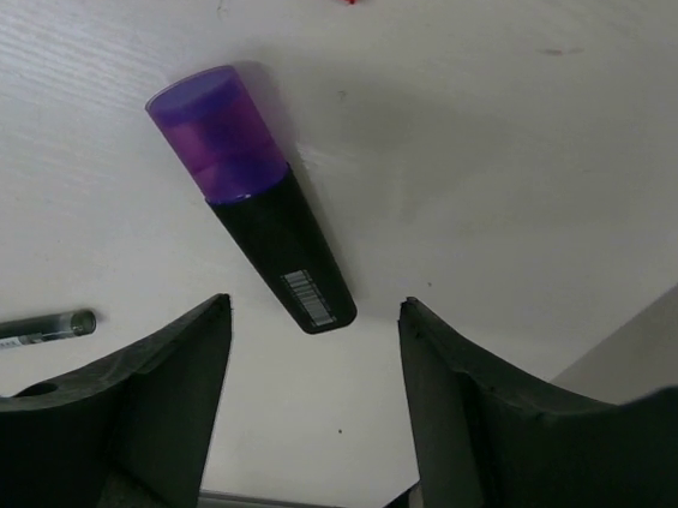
Q1. Does the purple-capped black marker near (205, 115) lie closer than 30 mm to the tips of the claw? True or false?
A1. false

